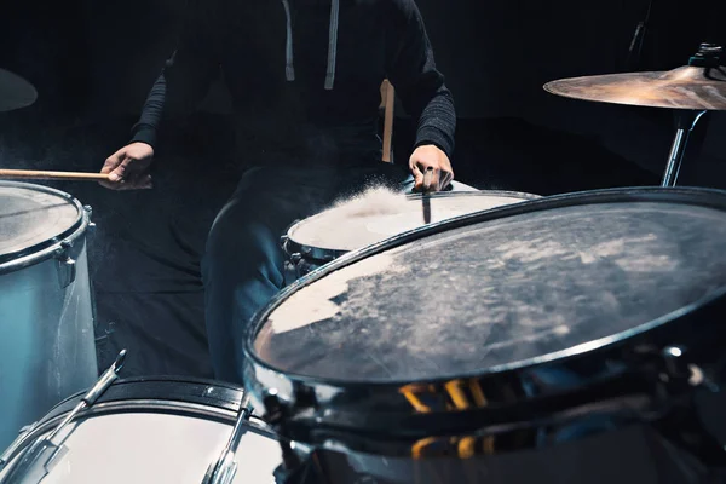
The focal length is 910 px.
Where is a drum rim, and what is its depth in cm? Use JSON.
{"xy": [338, 253], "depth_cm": 111.5}
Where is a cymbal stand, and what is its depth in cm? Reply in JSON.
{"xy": [680, 144], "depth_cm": 160.6}
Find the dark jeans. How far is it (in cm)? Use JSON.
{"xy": [260, 247], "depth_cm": 143.8}
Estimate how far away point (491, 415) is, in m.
0.67
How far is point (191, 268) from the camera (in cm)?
212.7
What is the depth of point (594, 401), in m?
0.67
